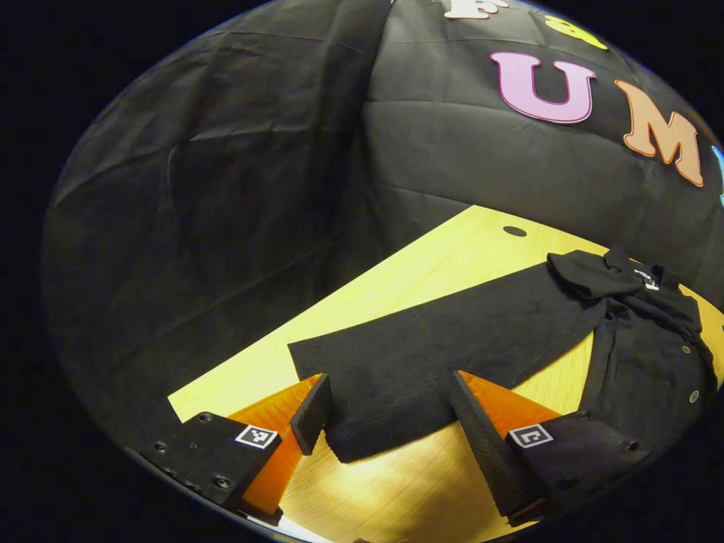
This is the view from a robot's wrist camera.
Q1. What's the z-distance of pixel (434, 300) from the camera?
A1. I'd estimate 23.7 cm.

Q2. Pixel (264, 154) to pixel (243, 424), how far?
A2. They're about 52.9 cm apart.

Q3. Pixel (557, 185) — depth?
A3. That's 42.8 cm.

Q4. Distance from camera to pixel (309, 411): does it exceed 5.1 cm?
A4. Yes.

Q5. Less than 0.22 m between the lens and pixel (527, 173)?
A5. No.

